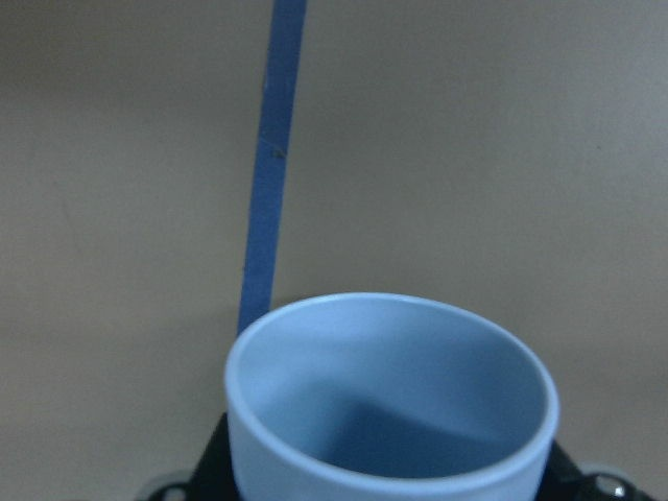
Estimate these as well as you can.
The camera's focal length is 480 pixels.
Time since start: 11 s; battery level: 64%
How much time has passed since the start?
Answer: 11 s have passed since the start.
what is distance of the cup at [418, 397] to the camera
[meters] Round it.
Answer: 0.16
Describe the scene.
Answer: A light blue, round, open container is seen close up at the bottom of the view, with dark gripper parts on either side of it. Behind it is a plain greyish-brown surface with a darker blue stripe running across it.
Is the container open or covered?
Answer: The container is open at the top.
Say the depth of the spot at pixel [505, 54]. [meters] Round it.
Answer: 0.16
Length of the straight line joining the spot at pixel [51, 196] and the cup at [418, 397] (meters)? Round it.
Answer: 0.14
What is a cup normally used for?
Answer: A cup is normally used for holding drinks.
Estimate the distance between the camera and the spot at pixel [51, 196]. [meters] Round it.
Answer: 0.16
